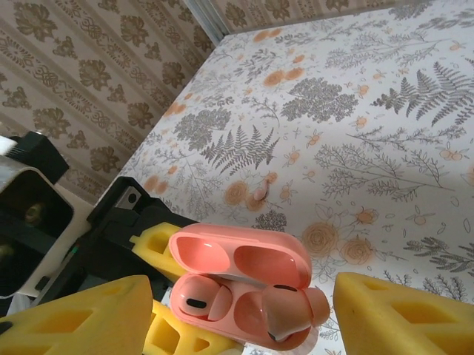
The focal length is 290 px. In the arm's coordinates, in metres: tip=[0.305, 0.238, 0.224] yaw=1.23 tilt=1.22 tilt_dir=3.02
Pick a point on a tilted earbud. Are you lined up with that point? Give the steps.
Tilted earbud: pixel (292, 307)
Spot straight below the gripper: (251, 292)
Gap right in the picture ~ 0.013 m
Gap up in the picture ~ -0.007 m
Picture right, in the arm's axes = (cos(yaw), sin(yaw)) = (cos(1.23), sin(1.23)) = (0.334, 0.942)
Picture up, in the arm's axes = (-sin(yaw), cos(yaw)) = (-0.942, 0.334)
Move = gap right * picture right + gap up * picture up = 0.013 * (0.334, 0.942) + (-0.007) * (-0.942, 0.334) = (0.011, 0.010) m
Target = tip + move = (0.305, 0.238) + (0.011, 0.010) = (0.316, 0.248) m
Length of the move = sqrt(0.011**2 + 0.010**2) = 0.015 m
Lined up (within 0.02 m)? 0.015 < 0.02, so yes
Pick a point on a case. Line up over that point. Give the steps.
Case: pixel (237, 259)
Spot straight below the gripper: (251, 292)
Gap right in the picture ~ -0.006 m
Gap up in the picture ~ 0.014 m
Picture right, in the arm's axes = (cos(yaw), sin(yaw)) = (cos(1.23), sin(1.23)) = (0.334, 0.942)
Picture up, in the arm's axes = (-sin(yaw), cos(yaw)) = (-0.942, 0.334)
Move = gap right * picture right + gap up * picture up = -0.006 * (0.334, 0.942) + 0.014 * (-0.942, 0.334) = (-0.015, -0.001) m
Target = tip + move = (0.305, 0.238) + (-0.015, -0.001) = (0.290, 0.237) m
Length of the move = sqrt((-0.015)**2 + (-0.001)**2) = 0.015 m
Lined up before the move (within 0.02 m)? 0.015 < 0.02, so yes
